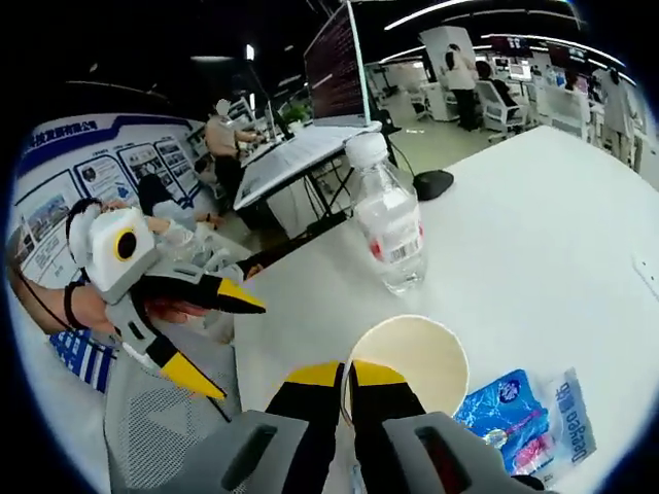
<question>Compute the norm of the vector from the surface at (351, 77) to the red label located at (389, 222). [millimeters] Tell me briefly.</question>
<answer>~273 millimetres</answer>
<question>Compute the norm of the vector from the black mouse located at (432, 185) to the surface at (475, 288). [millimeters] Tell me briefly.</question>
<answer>~209 millimetres</answer>
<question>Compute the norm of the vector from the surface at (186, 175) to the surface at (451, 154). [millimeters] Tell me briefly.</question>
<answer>~3944 millimetres</answer>
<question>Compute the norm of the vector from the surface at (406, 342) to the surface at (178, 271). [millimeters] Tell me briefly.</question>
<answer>~203 millimetres</answer>
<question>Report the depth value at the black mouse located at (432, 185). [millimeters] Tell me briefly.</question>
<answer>Looks like 344 millimetres.</answer>
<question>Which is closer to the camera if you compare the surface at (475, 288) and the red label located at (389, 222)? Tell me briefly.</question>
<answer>Closer: the red label located at (389, 222)</answer>
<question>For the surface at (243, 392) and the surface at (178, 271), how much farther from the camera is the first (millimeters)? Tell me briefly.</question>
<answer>Something like 52 millimetres.</answer>
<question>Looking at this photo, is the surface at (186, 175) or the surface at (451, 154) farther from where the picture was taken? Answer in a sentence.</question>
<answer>The surface at (186, 175) is further away.</answer>
